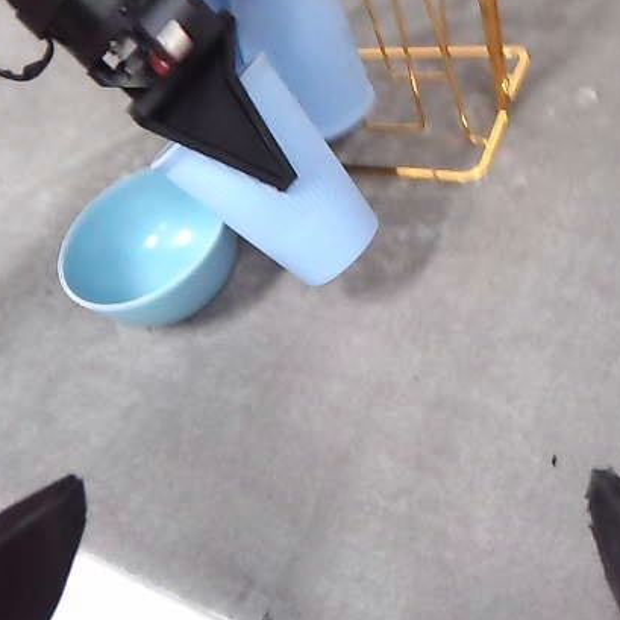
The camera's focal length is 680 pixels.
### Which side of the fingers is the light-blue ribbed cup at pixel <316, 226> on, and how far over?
Should be 1.1 cm left.

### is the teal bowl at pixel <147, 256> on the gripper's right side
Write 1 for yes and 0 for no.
0

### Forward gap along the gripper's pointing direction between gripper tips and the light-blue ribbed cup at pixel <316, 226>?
23.2 cm forward.

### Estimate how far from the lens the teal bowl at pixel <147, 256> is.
I'd say 48.4 cm.

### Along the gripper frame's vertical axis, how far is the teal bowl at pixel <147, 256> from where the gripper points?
Move 5.4 cm down.

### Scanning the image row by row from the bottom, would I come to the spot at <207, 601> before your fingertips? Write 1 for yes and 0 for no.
1.

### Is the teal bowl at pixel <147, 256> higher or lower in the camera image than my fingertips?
In the camera image, the teal bowl at pixel <147, 256> appears higher than the fingertips.

